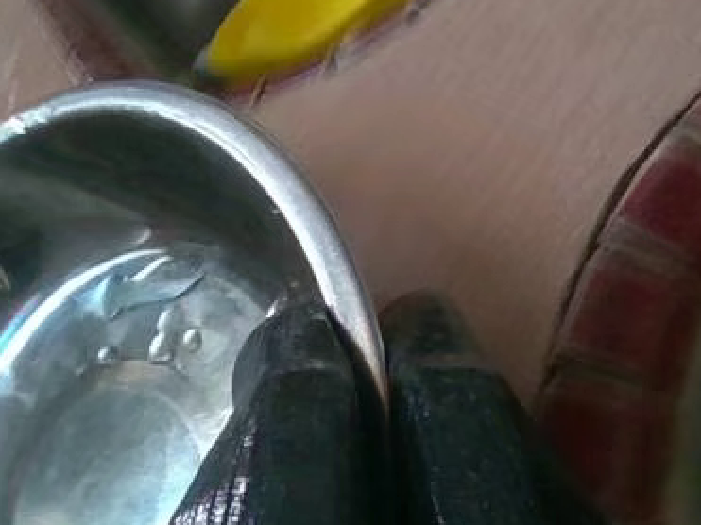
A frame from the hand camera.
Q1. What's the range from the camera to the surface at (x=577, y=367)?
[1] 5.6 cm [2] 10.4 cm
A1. 2

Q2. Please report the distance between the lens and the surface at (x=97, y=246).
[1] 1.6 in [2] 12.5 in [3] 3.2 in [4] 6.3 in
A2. 4

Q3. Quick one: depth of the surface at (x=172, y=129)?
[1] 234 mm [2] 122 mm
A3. 2

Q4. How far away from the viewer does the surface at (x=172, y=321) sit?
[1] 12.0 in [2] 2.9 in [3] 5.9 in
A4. 3

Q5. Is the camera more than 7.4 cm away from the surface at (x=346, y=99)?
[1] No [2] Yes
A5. 2

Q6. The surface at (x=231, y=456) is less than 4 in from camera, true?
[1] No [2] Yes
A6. 2

